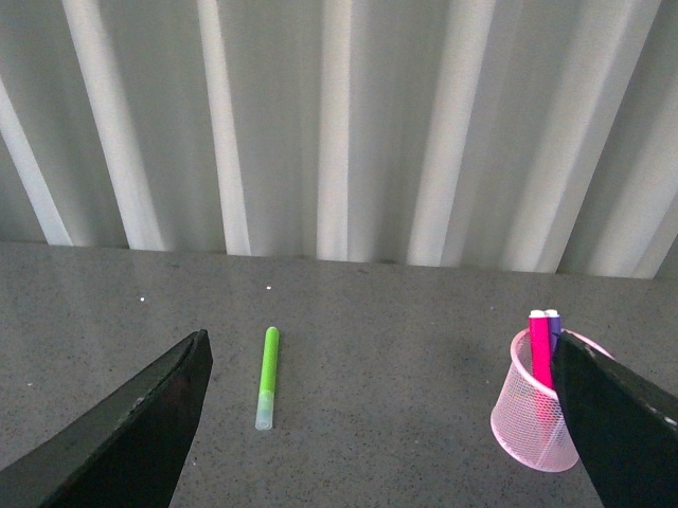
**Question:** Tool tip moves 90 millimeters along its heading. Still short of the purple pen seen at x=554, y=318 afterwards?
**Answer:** yes

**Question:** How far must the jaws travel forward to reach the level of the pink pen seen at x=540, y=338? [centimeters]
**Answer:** 18.6

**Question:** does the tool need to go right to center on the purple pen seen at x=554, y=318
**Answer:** yes

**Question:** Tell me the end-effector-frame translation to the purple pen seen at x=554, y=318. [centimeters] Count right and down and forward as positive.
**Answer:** 16.5, 14.0, 19.2

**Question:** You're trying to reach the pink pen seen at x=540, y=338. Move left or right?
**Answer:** right

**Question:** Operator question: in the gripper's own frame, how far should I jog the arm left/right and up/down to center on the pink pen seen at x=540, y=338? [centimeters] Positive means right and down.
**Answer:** 15.5, 15.6

